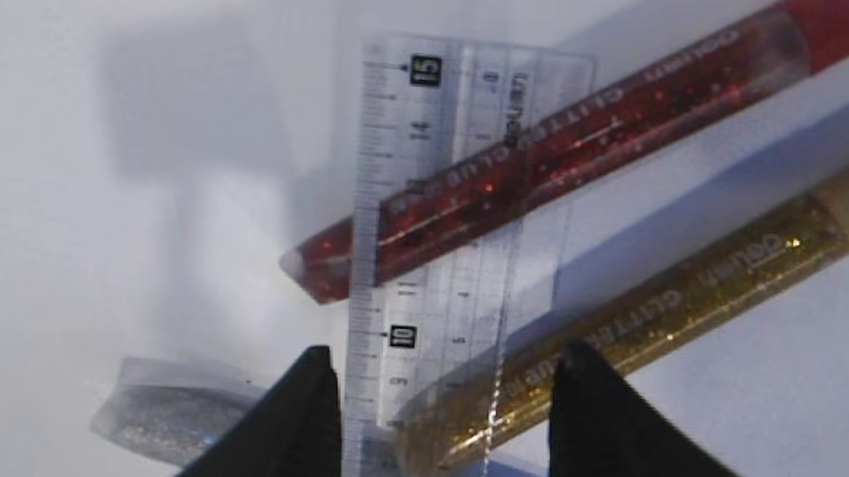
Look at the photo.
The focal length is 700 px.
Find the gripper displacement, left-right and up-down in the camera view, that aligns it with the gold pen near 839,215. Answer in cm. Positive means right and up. (+7.1, +2.1)
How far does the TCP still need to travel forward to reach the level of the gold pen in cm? 1.3
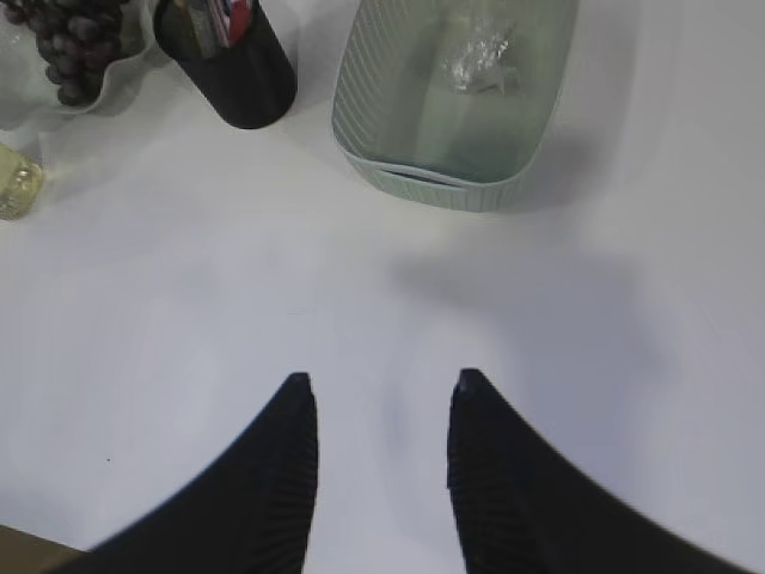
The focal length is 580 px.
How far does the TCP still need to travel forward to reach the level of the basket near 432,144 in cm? 38.9
